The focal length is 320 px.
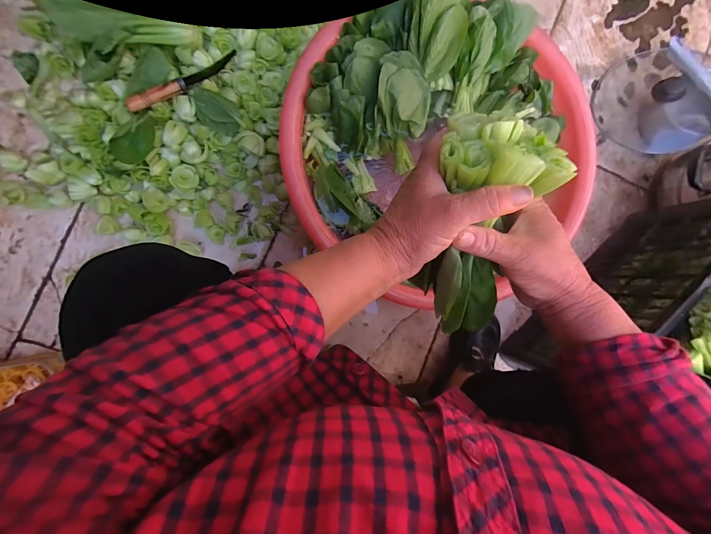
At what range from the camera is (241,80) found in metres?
0.57

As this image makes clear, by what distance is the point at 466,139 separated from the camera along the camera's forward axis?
25.2 cm

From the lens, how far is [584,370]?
245 millimetres

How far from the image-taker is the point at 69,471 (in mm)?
133

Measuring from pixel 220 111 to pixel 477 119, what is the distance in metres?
0.49

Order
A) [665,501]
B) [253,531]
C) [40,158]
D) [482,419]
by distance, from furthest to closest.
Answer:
1. [40,158]
2. [482,419]
3. [665,501]
4. [253,531]

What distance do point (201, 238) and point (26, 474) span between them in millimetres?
541

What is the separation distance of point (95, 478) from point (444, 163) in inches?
10.58

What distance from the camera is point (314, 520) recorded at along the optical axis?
12.5cm

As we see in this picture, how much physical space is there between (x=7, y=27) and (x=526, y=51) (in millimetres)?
896

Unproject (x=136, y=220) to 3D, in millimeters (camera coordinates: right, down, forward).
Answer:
(-406, -85, 591)

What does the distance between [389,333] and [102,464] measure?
1.853 feet

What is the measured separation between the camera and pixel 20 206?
1.807ft

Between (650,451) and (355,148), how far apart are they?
49.4 centimetres

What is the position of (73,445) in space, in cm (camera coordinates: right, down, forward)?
(-12.3, 7.7, 13.9)

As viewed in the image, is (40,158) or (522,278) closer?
(522,278)

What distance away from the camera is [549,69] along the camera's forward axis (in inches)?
22.10

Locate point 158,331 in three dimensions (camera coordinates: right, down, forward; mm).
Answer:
(-113, 37, 182)

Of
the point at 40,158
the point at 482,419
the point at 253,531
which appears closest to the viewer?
the point at 253,531

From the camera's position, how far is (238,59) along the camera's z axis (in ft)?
1.91

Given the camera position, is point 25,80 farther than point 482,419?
Yes

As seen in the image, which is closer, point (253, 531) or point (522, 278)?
point (253, 531)

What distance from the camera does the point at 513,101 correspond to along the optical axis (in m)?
0.57
